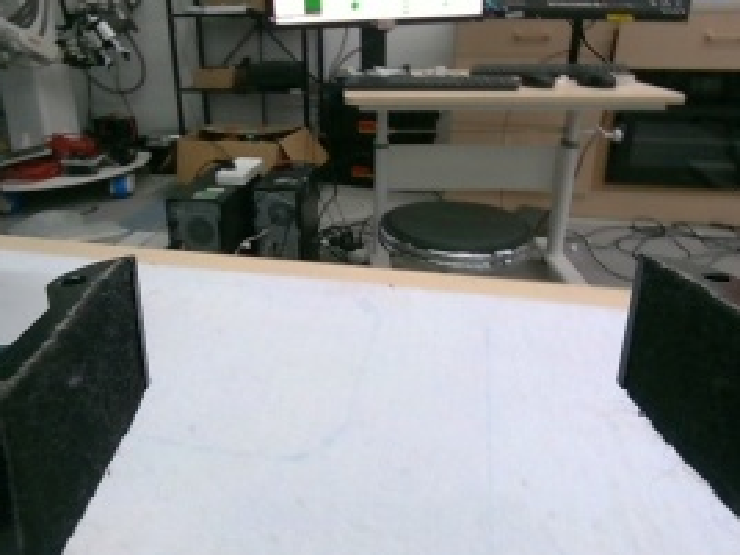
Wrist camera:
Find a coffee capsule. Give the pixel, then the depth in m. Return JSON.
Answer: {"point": null, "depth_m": null}
